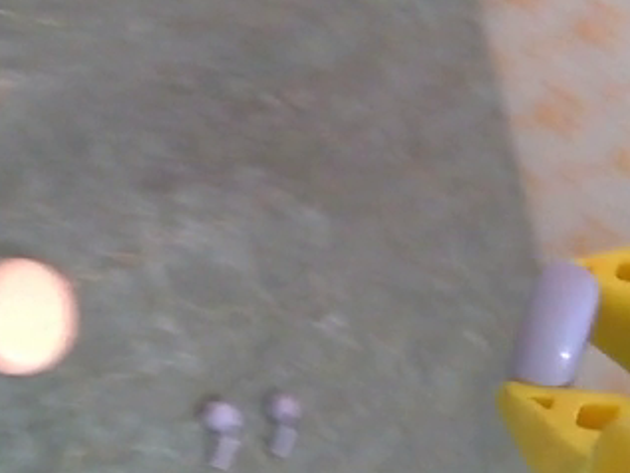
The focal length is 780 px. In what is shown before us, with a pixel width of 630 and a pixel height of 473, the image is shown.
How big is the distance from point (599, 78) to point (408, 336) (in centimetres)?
39.8

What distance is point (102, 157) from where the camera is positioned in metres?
0.395

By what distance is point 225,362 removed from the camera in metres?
0.435

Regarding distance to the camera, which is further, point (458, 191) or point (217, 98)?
point (458, 191)

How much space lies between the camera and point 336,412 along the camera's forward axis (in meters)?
0.503

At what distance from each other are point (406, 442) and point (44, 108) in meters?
0.334

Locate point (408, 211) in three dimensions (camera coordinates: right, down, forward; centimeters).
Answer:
(7.1, -2.1, 62.6)

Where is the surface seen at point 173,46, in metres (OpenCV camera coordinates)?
(-0.085, -0.114, 0.456)

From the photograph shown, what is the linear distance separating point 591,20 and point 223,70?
19.44 inches

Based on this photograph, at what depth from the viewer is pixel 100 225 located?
386 mm

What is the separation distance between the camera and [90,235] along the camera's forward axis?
1.247ft

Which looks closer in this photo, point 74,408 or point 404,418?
point 74,408

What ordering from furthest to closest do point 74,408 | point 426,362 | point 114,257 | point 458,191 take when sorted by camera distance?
point 458,191 > point 426,362 > point 114,257 > point 74,408

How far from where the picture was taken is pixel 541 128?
85.8 centimetres

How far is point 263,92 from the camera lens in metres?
0.515

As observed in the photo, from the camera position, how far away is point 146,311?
39.9cm

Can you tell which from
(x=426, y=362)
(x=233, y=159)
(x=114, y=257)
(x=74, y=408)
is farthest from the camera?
(x=426, y=362)

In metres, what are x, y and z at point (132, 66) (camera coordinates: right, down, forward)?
(-0.103, -0.096, 0.426)

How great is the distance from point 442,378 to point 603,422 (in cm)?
35.8

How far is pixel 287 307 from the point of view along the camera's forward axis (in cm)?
48.7

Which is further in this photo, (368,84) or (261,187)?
(368,84)

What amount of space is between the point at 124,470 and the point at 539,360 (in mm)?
206

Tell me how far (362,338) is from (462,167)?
0.240 m
